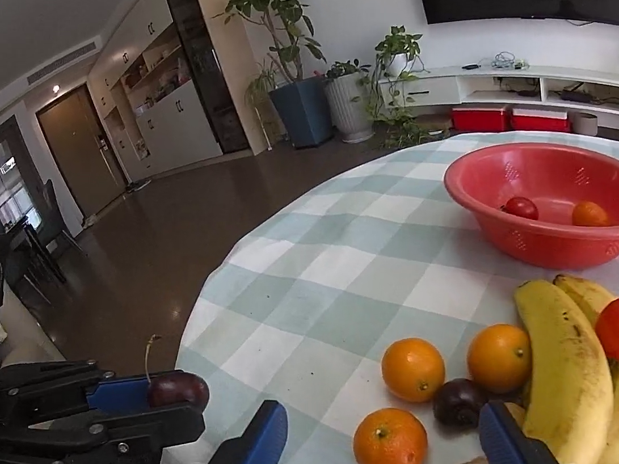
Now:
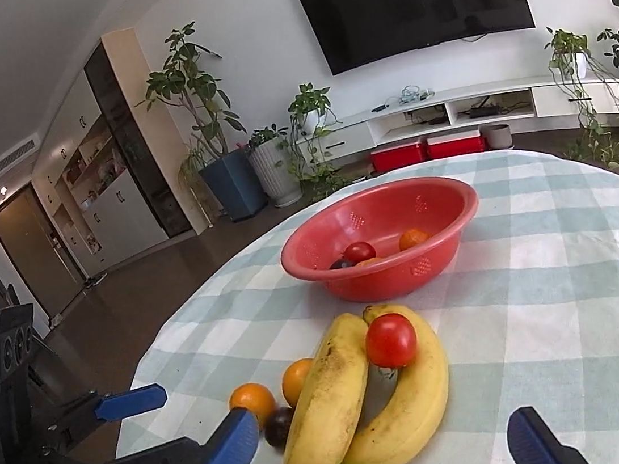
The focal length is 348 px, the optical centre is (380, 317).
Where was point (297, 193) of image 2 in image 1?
[368, 132]
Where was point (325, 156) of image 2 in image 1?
[406, 101]
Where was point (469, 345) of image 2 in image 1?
out of view
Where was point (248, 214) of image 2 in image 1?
[313, 143]
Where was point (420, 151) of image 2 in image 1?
[504, 118]
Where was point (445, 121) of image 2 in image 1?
[535, 96]
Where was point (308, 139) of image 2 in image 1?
[392, 81]
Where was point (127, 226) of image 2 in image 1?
[182, 136]
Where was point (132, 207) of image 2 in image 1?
[190, 119]
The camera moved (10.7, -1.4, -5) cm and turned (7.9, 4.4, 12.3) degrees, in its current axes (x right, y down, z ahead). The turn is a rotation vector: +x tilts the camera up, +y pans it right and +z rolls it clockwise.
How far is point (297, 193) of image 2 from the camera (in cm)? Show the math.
Same point in image 1: (368, 132)
Lens distortion: too large to triangulate
Estimated depth ≈ 236.7 cm
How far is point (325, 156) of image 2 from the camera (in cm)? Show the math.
Same point in image 1: (406, 101)
Lens distortion: too large to triangulate
Estimated depth ≈ 207.9 cm
